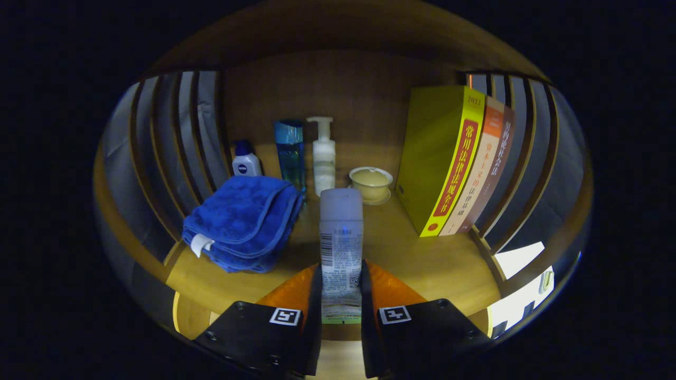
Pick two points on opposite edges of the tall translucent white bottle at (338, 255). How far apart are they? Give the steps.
Real span ≈ 3.0 cm
Endpoints: (320, 255), (362, 255)
Span in the image = 362 − 320 = 42 px
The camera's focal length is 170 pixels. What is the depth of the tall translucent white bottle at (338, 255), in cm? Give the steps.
Distance = focal length × real span ÷ span in the image = 170 × 3.0 ÷ 42 = 12.1 cm
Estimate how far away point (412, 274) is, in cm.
20.7
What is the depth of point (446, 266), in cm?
21.1
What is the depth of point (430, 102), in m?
0.203
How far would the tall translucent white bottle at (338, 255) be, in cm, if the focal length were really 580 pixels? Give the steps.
Distance = focal length × real span ÷ span in the image = 580 × 3.0 ÷ 42 = 41.4 cm
